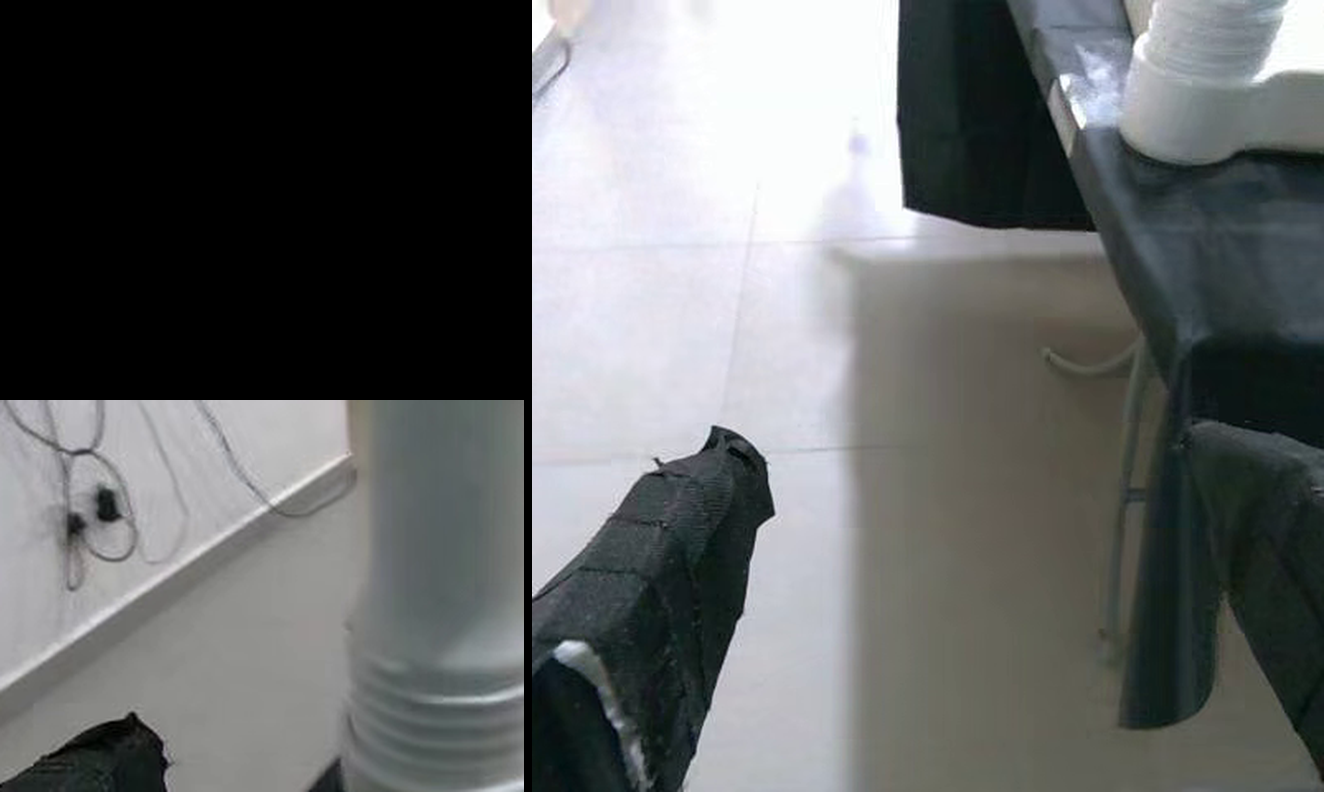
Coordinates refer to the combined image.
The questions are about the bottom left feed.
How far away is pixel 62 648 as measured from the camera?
4.950 ft

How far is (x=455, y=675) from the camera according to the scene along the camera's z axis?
18.4 cm

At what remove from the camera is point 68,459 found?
1.42 metres

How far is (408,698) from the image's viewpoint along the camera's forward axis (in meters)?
0.18

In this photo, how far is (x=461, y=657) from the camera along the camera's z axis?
18.6cm

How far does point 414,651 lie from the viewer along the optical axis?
19.0 centimetres

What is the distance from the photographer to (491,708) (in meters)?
0.18

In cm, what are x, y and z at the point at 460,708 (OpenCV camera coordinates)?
(4.6, 2.6, 17.9)

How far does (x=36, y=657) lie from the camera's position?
57.79 inches

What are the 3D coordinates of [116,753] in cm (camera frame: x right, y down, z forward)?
(-1.7, 1.8, 9.3)

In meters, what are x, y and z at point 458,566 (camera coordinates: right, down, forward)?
(0.045, -0.007, 0.180)

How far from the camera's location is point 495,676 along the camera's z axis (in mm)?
183
